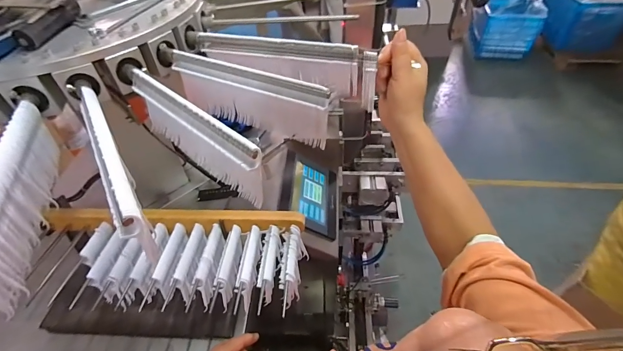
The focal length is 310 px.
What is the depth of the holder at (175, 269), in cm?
43.5
